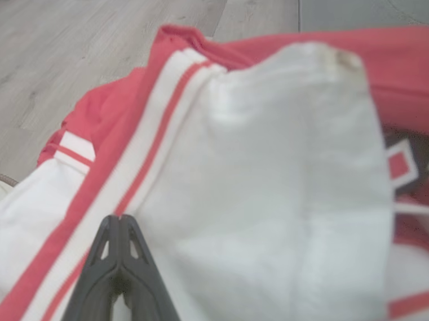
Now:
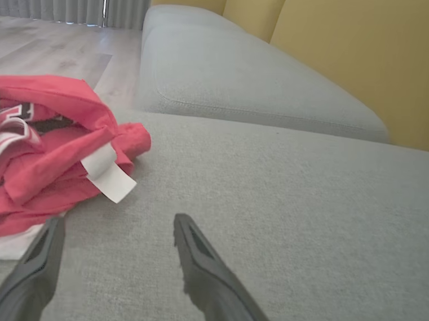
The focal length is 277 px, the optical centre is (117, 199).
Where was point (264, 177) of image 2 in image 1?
out of view
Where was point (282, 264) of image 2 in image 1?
out of view
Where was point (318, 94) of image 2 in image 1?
out of view
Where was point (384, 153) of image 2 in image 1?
out of view
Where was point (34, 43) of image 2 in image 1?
out of view
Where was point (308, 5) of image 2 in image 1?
out of view
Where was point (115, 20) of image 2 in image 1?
out of view
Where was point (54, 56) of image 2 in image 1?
out of view
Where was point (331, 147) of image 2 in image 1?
out of view
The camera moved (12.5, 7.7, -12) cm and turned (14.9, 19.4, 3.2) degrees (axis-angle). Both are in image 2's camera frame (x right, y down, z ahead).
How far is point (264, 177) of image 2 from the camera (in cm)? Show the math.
Same point in image 1: out of view, so can't triangulate
Estimated depth ≈ 27.8 cm
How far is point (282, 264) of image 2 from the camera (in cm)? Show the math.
Same point in image 1: out of view, so can't triangulate
Estimated depth ≈ 19.8 cm
